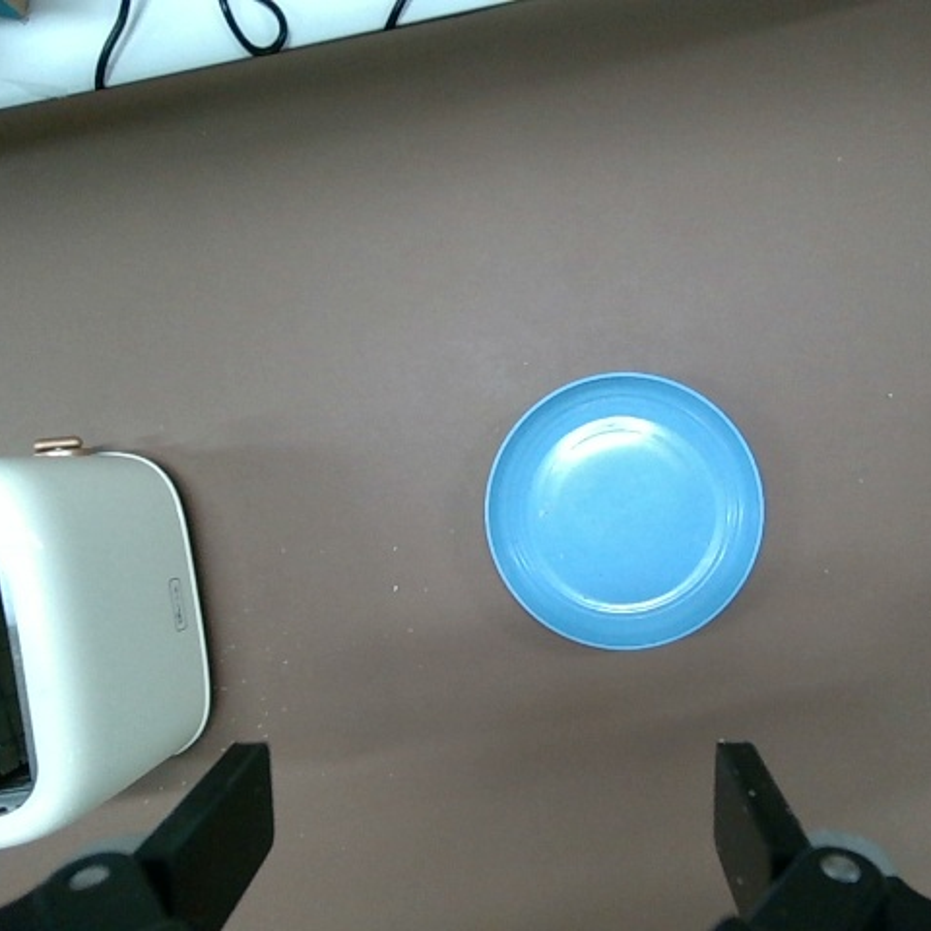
### Does the blue plate @ (625, 513) appear to the left or to the right of the white toaster in the frame?
Right.

### Is the width of the blue plate @ (625, 513) smaller than 40 cm?
Yes.

